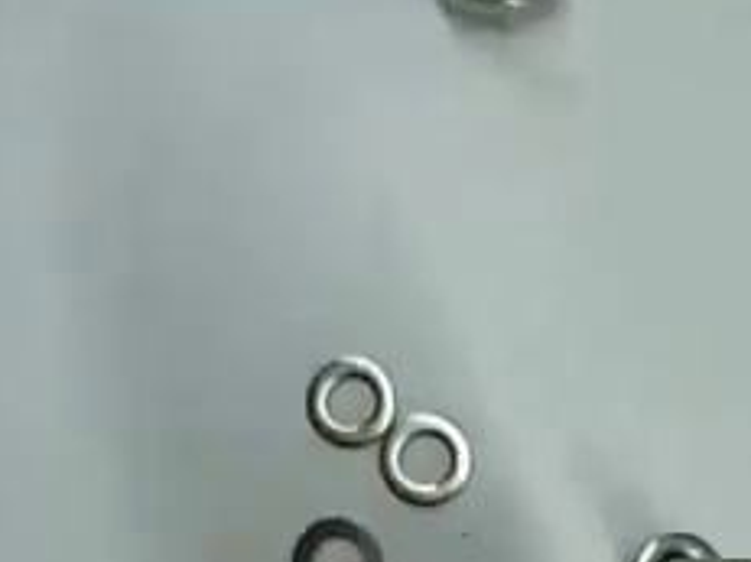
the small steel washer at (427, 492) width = 1.8 cm
